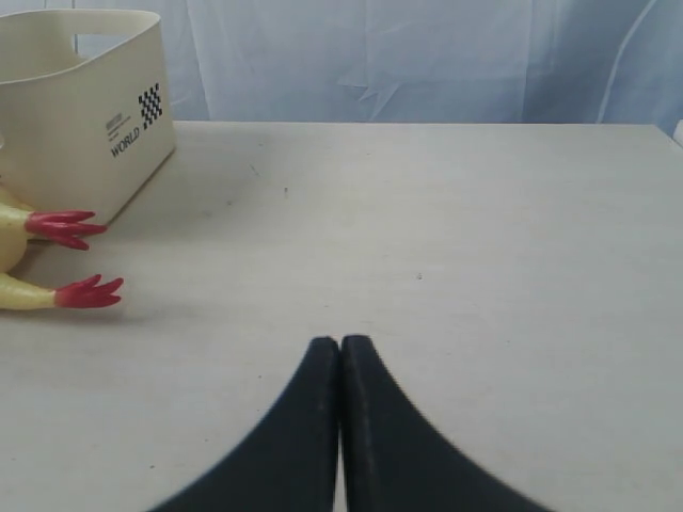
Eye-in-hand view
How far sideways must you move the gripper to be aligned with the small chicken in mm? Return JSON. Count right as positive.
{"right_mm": -206}
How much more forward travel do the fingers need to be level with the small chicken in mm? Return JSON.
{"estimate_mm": 230}
